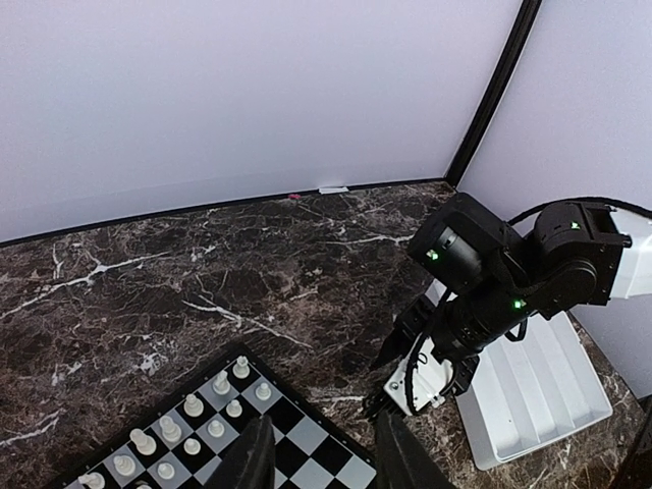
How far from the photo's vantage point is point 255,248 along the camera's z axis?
51.0 centimetres

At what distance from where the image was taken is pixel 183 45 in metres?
0.383

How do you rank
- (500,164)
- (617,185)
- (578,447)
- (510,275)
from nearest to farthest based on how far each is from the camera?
(510,275) → (578,447) → (617,185) → (500,164)

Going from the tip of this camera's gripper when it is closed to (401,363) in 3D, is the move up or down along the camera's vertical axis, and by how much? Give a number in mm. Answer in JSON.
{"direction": "down", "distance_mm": 49}

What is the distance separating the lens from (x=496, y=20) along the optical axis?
563mm

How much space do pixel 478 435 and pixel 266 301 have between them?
31.4cm

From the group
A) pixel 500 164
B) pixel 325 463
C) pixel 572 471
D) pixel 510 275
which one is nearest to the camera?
pixel 510 275

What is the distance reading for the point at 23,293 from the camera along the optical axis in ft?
1.146

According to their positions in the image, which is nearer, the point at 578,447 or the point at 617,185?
the point at 578,447

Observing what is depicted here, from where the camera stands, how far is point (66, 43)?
0.984ft

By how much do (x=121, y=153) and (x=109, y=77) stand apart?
4.60 inches

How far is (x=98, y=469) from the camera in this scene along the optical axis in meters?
0.234

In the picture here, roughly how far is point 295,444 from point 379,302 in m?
0.242

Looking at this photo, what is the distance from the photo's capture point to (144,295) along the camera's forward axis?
406 millimetres

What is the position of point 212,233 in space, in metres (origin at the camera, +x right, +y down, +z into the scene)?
(-0.158, -0.018, 0.512)

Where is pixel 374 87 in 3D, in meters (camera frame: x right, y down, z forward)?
(0.101, -0.281, 0.572)

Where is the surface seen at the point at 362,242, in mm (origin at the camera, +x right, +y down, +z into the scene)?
(73, -5, 571)

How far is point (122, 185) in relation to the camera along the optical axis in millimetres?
478

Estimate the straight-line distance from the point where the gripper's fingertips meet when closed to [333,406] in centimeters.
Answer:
29.6

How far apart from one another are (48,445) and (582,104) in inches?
39.19

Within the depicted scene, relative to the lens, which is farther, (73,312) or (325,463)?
(73,312)

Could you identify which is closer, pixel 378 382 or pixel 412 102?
pixel 378 382

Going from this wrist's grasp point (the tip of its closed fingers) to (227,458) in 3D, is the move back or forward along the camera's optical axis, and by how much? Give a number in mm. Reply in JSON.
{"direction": "back", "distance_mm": 23}

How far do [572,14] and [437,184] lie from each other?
51.8cm

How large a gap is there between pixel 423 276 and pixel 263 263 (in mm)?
254

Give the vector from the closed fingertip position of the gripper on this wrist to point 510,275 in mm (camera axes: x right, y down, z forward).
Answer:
(147, -31, 150)

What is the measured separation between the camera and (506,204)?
0.755m
